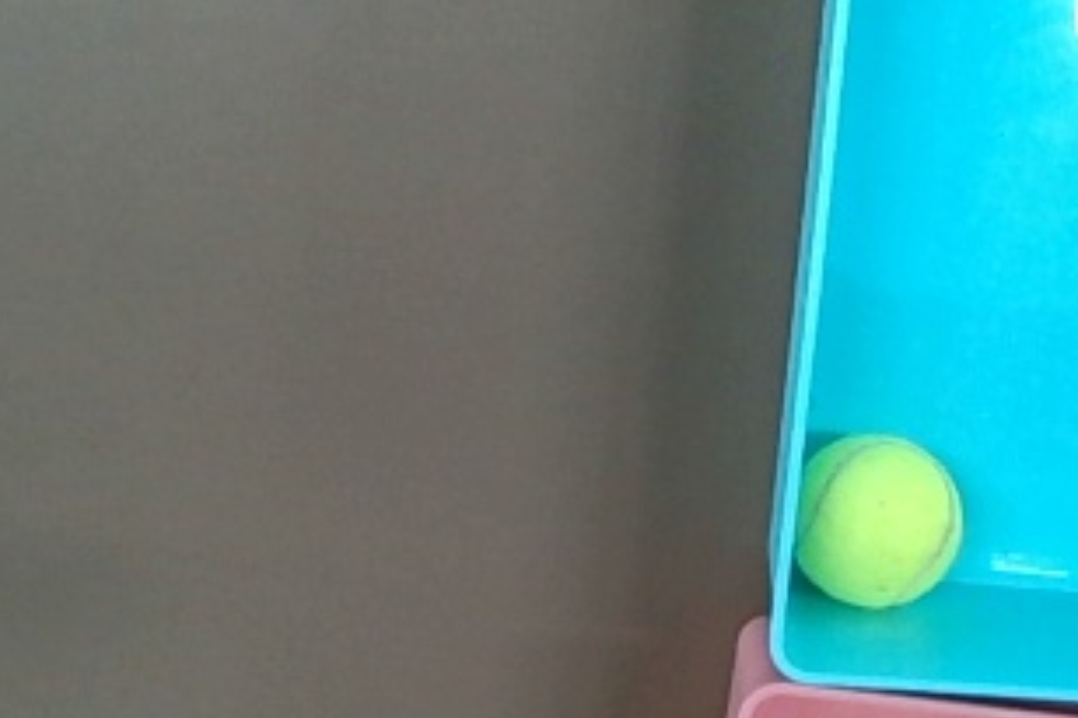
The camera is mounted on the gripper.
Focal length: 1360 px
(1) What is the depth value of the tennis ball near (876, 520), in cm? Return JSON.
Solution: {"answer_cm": 50.3}
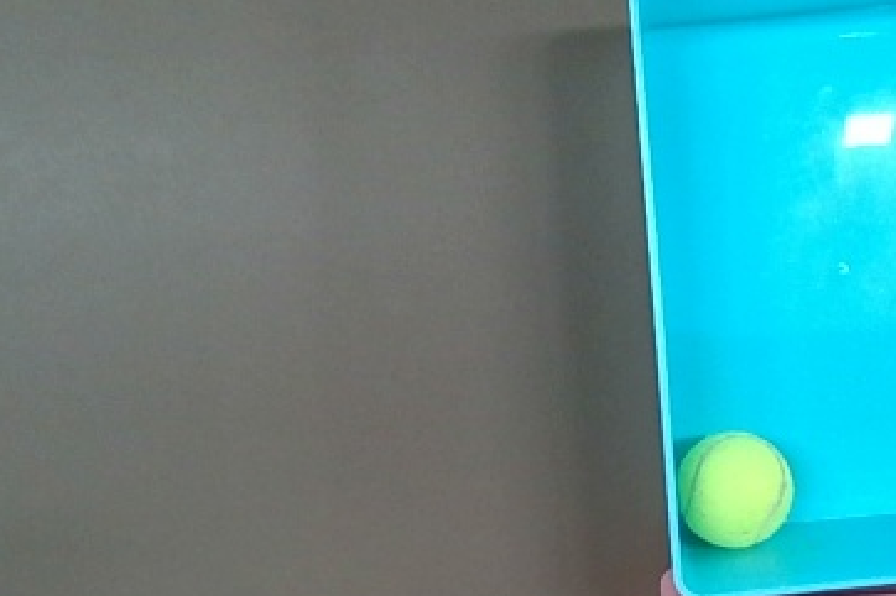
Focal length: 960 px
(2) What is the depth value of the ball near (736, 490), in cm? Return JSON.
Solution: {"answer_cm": 53.2}
